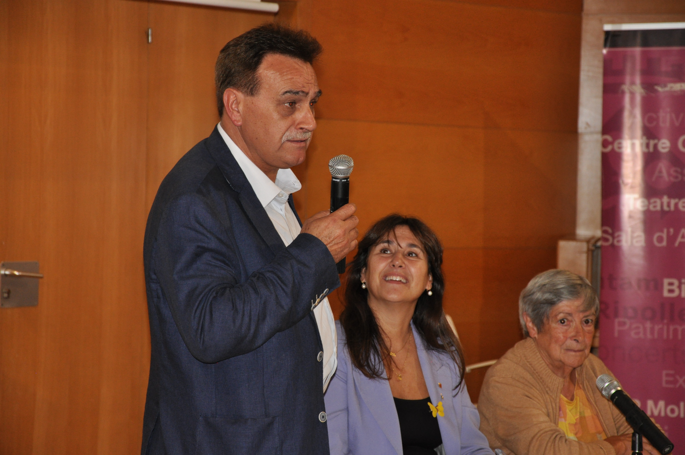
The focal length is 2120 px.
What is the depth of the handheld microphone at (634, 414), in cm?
495.0
